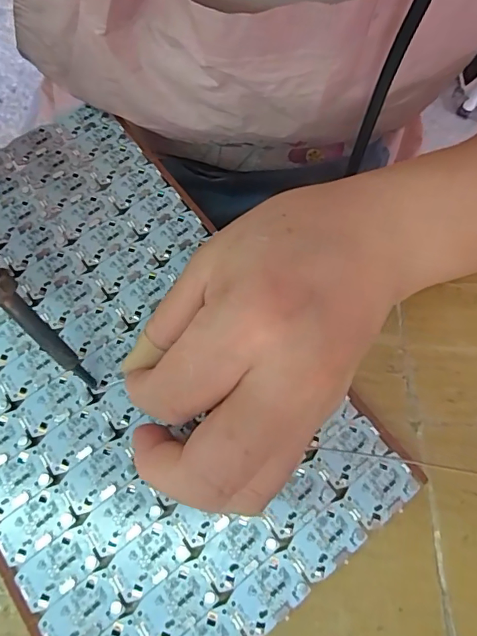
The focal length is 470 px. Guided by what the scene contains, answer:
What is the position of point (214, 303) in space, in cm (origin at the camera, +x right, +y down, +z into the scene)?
(-0.8, -0.5, 14.7)

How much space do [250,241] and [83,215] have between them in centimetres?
11.3

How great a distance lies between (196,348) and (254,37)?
115 millimetres

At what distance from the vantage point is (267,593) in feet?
0.62

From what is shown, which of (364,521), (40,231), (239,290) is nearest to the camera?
(239,290)

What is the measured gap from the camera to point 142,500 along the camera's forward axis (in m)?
0.19

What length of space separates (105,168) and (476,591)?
0.25 metres

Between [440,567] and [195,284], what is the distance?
0.15 m

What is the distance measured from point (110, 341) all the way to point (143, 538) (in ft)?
0.27

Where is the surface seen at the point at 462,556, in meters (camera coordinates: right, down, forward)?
(0.088, 0.094, 0.209)

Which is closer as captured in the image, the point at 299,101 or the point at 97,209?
the point at 299,101

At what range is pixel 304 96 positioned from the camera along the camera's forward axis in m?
0.19

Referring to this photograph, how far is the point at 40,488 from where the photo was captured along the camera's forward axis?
0.19 meters

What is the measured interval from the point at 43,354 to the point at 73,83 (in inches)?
5.61

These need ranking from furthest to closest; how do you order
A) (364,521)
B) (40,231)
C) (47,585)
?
(40,231) > (364,521) > (47,585)

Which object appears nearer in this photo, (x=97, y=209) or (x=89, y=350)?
(x=89, y=350)

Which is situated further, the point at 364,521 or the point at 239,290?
the point at 364,521

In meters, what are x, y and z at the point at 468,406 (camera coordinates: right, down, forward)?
(0.101, 0.038, 0.228)

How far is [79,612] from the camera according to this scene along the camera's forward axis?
7.03 inches

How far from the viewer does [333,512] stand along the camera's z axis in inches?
7.93

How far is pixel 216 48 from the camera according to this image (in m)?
0.17

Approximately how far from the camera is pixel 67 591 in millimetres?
180

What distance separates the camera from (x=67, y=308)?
0.697 feet
